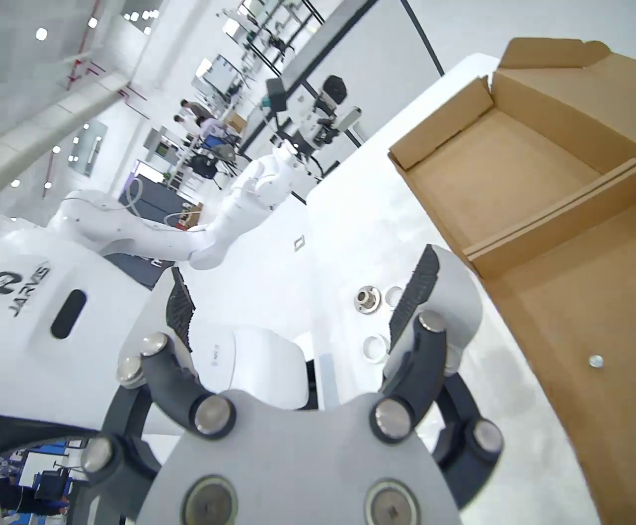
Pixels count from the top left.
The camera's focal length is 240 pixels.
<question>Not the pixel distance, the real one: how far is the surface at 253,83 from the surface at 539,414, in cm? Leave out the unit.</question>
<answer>566.1</answer>
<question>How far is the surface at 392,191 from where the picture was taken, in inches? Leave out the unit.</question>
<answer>21.6</answer>
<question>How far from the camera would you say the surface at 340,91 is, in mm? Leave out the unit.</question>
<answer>465</answer>
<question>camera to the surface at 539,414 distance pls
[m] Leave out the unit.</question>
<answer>0.229</answer>
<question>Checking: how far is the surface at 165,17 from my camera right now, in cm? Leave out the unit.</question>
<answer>425.6</answer>
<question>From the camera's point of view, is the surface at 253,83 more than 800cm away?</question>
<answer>no</answer>
